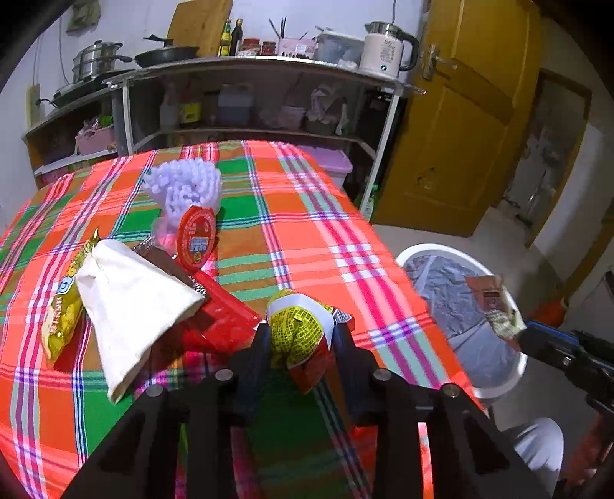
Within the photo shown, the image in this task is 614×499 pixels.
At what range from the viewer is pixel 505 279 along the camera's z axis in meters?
1.11

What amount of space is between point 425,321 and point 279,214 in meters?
0.17

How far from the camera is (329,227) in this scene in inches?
9.09

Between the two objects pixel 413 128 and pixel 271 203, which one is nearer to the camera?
pixel 271 203

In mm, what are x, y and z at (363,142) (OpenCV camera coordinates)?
(280, -590, 976)

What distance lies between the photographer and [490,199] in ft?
3.63

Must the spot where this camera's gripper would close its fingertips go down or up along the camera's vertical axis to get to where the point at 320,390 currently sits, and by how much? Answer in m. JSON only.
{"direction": "down", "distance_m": 0.036}

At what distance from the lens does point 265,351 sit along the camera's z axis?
0.10 metres

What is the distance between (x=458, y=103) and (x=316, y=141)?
73.7cm

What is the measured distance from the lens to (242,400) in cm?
6.9

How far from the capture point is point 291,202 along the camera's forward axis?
0.828 feet

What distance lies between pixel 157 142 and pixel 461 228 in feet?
6.00

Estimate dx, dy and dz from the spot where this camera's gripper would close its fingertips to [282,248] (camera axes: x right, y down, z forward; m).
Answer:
(-0.018, -0.051, 0.067)

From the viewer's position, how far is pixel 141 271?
10.9 cm

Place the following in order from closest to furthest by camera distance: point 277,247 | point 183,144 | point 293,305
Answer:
point 293,305 < point 277,247 < point 183,144

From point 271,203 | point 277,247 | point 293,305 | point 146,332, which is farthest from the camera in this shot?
point 271,203

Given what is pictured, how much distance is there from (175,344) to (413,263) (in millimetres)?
319

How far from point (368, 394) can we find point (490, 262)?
164.9 centimetres

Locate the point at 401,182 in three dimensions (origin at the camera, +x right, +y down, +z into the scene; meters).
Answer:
(0.471, -0.414, 1.025)

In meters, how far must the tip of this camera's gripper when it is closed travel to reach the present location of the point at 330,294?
0.05

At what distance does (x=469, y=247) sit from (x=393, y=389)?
160.4cm

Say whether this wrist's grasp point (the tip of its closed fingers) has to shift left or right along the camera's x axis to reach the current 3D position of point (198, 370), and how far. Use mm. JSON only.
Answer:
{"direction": "left", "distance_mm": 61}

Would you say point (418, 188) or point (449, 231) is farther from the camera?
point (449, 231)

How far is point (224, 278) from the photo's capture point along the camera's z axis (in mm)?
167

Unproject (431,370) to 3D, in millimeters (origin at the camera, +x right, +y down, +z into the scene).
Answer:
(90, 72, 137)

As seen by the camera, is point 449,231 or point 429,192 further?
point 449,231

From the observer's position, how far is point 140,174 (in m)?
0.26
